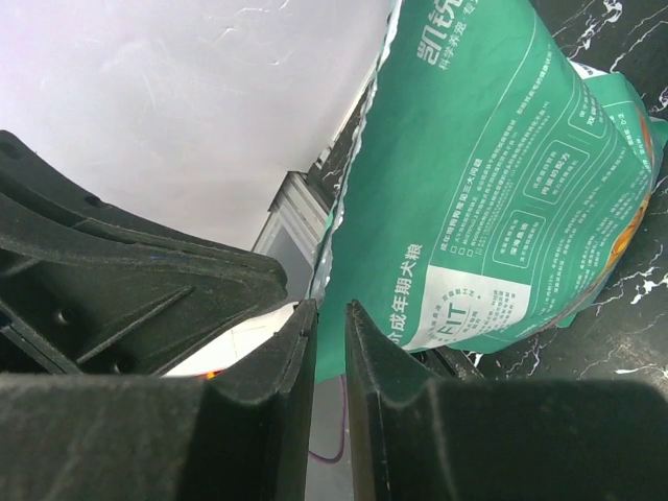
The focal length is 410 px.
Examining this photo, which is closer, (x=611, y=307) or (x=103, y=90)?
(x=611, y=307)

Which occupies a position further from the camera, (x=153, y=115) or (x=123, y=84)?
(x=153, y=115)

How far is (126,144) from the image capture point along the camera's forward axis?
0.553 meters

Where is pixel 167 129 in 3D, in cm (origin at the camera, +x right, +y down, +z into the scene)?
(-23.3, -17.4, 56.8)

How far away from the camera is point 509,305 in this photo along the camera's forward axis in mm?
214

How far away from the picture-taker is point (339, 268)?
164 millimetres

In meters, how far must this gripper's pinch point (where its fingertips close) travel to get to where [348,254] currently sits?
0.026

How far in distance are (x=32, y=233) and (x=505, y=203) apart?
190mm

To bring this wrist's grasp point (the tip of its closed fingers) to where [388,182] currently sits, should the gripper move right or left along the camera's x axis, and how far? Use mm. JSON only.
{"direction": "right", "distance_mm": 23}

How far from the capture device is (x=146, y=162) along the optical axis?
587 mm

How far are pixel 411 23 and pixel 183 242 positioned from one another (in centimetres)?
11.5

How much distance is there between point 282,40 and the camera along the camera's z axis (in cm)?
55.7

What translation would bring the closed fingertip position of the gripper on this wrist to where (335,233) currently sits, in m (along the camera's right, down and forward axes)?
(0.002, -0.028, 0.009)

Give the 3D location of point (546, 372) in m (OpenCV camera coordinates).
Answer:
(0.227, 0.126, 0.436)

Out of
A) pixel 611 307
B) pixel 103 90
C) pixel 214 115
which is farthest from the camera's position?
pixel 214 115

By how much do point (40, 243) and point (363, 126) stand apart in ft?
0.377

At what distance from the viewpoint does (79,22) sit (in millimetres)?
432

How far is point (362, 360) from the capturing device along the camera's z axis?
90 millimetres

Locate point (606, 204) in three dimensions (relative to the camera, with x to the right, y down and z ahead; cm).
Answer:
(14.7, -2.7, 21.9)

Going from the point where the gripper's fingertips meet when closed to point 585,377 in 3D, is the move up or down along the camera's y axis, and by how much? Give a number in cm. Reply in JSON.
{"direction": "down", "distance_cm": 10.4}

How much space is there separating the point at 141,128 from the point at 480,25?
0.510 metres

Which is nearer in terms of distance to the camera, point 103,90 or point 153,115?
point 103,90

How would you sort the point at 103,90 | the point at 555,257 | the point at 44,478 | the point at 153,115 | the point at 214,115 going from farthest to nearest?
the point at 214,115
the point at 153,115
the point at 103,90
the point at 555,257
the point at 44,478

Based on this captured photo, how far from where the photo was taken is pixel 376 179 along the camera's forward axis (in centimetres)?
16.3

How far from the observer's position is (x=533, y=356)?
445mm

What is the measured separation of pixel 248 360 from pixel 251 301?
7.4 centimetres

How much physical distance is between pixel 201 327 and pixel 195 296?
0.015m
